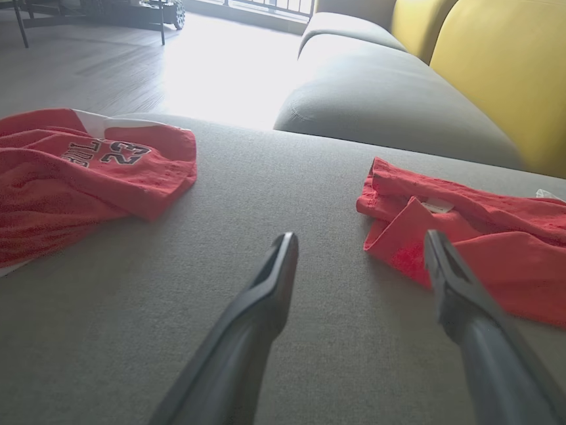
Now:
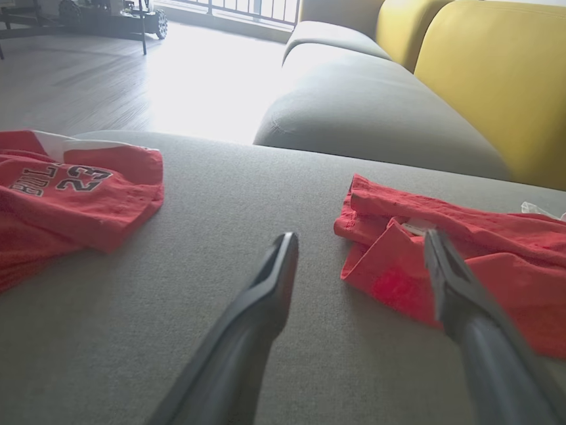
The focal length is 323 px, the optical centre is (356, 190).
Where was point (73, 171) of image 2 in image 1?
[115, 146]
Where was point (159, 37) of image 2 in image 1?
[177, 27]
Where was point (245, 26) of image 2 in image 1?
[261, 17]
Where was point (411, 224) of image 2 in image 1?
[430, 203]
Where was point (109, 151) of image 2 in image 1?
[146, 129]
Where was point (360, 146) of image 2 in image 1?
[377, 134]
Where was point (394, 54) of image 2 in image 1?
[410, 46]
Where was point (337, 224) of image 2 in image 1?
[359, 202]
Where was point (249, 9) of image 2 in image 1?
[264, 0]
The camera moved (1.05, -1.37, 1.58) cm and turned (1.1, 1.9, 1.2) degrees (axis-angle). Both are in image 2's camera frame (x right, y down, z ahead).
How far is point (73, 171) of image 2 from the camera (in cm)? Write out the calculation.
Same point in image 1: (115, 146)
Lens distortion: too large to triangulate
Depth ≈ 26.5 cm
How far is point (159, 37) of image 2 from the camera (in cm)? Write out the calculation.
Same point in image 1: (177, 27)
Lens distortion: small
Without the rotation = (177, 27) rotated by (-1.1, -1.9, -1.2) degrees = (161, 36)
Parallax in x = 161 − 159 = 2 px, too small to triangulate
Depth ≈ 236.0 cm
